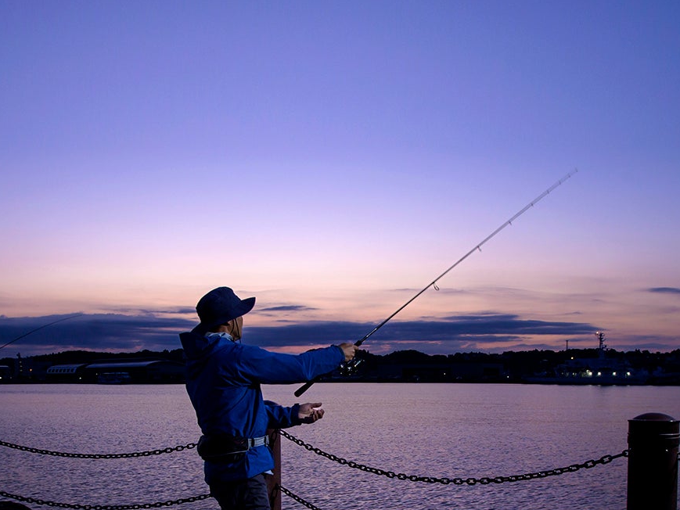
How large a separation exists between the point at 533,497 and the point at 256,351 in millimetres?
18553

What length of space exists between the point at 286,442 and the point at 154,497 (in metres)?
23.3

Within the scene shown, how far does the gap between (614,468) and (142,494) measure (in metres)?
17.8

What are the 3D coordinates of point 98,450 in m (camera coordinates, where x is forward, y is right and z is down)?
(36.30, -11.85, 9.75)

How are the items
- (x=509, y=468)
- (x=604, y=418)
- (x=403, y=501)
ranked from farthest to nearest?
(x=604, y=418) > (x=509, y=468) > (x=403, y=501)

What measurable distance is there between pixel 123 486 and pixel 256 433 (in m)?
20.0

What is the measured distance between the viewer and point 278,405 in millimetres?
4762

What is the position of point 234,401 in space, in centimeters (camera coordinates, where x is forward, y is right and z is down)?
(426, -61, 87)

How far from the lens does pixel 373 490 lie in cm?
2163

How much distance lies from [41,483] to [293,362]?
73.6 ft

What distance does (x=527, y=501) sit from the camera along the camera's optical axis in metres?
19.8

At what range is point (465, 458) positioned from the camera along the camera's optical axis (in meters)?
31.8

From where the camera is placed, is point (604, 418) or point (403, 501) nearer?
point (403, 501)

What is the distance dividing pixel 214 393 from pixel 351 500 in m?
16.9

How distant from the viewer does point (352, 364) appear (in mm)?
5106

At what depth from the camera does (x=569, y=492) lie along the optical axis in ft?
70.6

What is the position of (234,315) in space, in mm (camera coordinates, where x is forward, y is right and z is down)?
(4476, -637, 385)

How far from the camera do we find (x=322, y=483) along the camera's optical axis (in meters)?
23.2

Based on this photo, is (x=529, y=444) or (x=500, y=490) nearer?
(x=500, y=490)

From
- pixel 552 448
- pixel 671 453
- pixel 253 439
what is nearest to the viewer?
pixel 671 453

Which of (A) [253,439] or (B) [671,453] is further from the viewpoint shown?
(A) [253,439]

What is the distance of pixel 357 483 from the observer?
23.0 meters

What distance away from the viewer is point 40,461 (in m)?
29.4
